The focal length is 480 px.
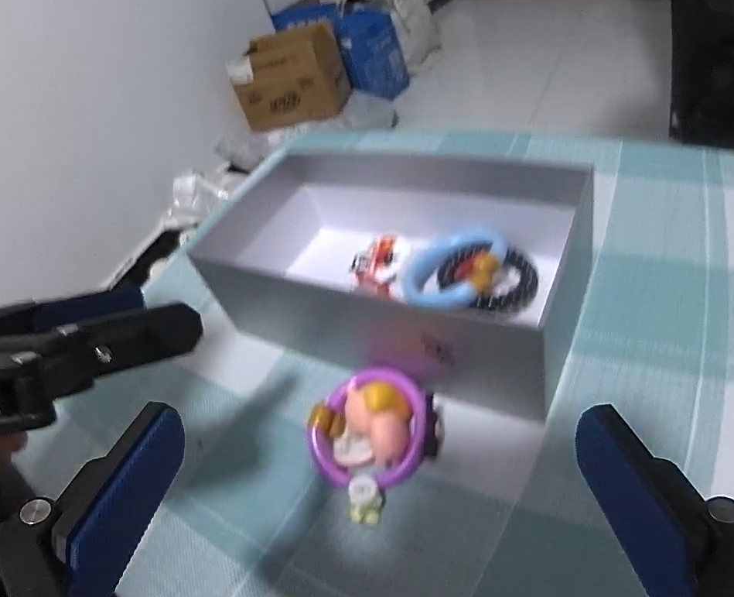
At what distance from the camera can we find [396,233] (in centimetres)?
28.6

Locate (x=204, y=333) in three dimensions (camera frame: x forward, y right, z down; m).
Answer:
(0.281, -0.100, 0.022)

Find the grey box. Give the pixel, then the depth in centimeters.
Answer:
(392,313), 17.4 centimeters

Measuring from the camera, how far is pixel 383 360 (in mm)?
206

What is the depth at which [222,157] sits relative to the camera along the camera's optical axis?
1235 mm

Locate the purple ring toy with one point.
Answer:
(373, 431)

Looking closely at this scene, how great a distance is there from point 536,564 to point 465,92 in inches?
55.90

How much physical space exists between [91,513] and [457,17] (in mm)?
2325

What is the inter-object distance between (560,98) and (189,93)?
3.320ft

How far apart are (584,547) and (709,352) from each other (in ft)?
0.34

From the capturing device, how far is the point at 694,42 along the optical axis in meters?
0.34

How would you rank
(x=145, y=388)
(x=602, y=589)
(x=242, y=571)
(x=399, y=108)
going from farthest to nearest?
(x=399, y=108), (x=145, y=388), (x=242, y=571), (x=602, y=589)

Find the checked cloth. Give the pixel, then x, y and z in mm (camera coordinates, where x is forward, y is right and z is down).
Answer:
[678,350], at (180, 139, 25)

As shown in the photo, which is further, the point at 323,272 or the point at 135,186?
the point at 135,186

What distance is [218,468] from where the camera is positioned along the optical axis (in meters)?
0.21

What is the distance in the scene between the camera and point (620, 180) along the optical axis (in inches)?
10.57

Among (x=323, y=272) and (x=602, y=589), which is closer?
(x=602, y=589)

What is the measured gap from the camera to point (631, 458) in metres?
0.08

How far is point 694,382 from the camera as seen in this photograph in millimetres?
167

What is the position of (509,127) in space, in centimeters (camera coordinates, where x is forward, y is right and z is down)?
(114.0, 36.8, -43.9)
